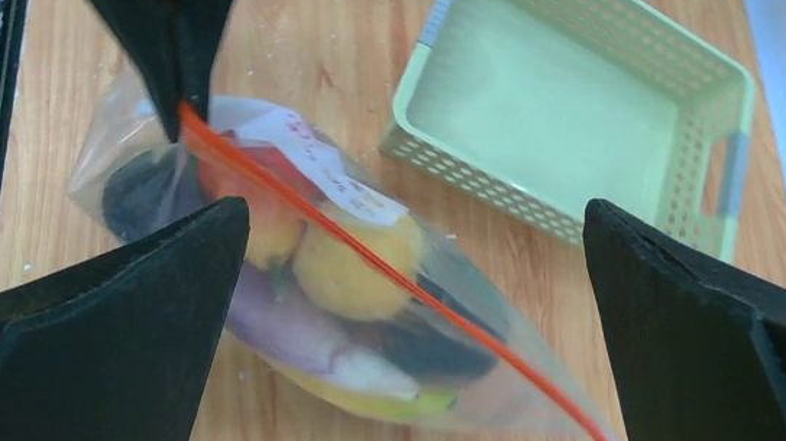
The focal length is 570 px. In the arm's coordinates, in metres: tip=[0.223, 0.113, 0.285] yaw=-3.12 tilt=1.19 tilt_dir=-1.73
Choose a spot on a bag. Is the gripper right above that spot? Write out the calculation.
Bag: pixel (356, 300)
Going straight down, the gripper lands at: (331, 247)
Offset right in the image ≈ 0.016 m
Offset up in the image ≈ -0.019 m
Image right, in the arm's axes = (cos(yaw), sin(yaw)) = (cos(-3.12), sin(-3.12)) = (-1.000, -0.022)
Image up, in the arm's axes = (-sin(yaw), cos(yaw)) = (0.022, -1.000)
Move = offset right · image right + offset up · image up = 0.016 · (-1.000, -0.022) + (-0.019) · (0.022, -1.000) = (-0.016, 0.019) m
New position = tip + move = (0.223, 0.113) + (-0.016, 0.019) = (0.207, 0.132) m
Length of the move = √((-0.016)² + 0.019²) = 0.025 m
Lined up (within 0.02 m)? 0.025 ≥ 0.02, so no
